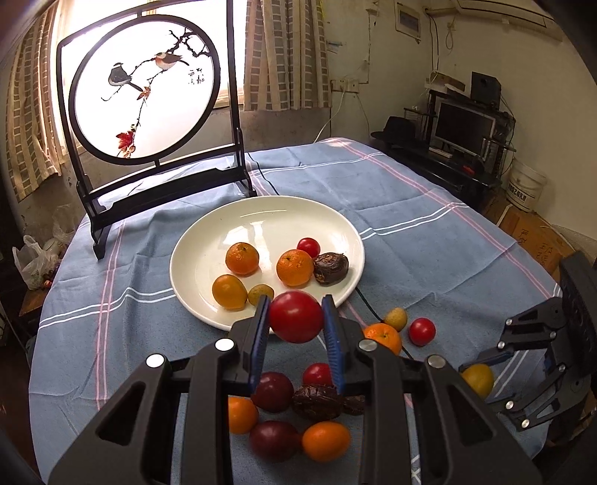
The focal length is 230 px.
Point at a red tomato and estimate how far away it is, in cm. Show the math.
Location: (295, 313)
Endpoints: (296, 290), (296, 343)
Span in the image = 343 − 290 = 53 px
True span ≈ 2.6 cm
Distance = focal length × true span / span in the image = 230 × 2.6 / 53 = 11.3 cm
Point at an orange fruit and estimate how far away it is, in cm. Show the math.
Location: (295, 265)
Endpoints: (276, 271), (313, 264)
Span in the image = √((313 − 276)² + (271 − 264)²) = 38 px
True span ≈ 4.3 cm
Distance = focal length × true span / span in the image = 230 × 4.3 / 38 = 26.0 cm
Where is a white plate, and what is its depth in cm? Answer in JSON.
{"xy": [272, 223], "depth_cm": 37.3}
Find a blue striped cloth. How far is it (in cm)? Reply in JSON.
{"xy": [436, 260], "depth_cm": 31.0}
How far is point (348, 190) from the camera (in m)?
0.48
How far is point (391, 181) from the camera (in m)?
0.51
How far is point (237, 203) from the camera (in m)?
0.38
